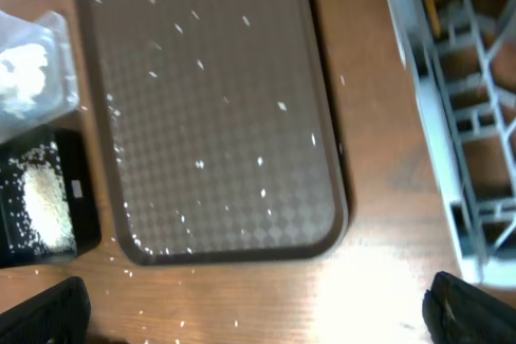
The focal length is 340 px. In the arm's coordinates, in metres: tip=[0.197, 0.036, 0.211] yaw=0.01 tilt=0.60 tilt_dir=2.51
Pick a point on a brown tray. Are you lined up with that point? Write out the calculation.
Brown tray: pixel (204, 62)
Spot straight below the gripper: (380, 201)
Offset right in the image ≈ -0.180 m
Offset up in the image ≈ 0.134 m
Image right, in the arm's axes = (cos(yaw), sin(yaw)) = (cos(0.01), sin(0.01)) = (1.000, 0.010)
Image up, in the arm's axes = (-sin(yaw), cos(yaw)) = (-0.010, 1.000)
Move = offset right × image right + offset up × image up = -0.180 × (1.000, 0.010) + 0.134 × (-0.010, 1.000) = (-0.181, 0.132) m
New position = tip + move = (0.197, 0.036) + (-0.181, 0.132) = (0.016, 0.168) m
Length of the move = √((-0.181)² + 0.132²) = 0.224 m
Lined up (within 0.02 m)? 0.224 ≥ 0.02, so no
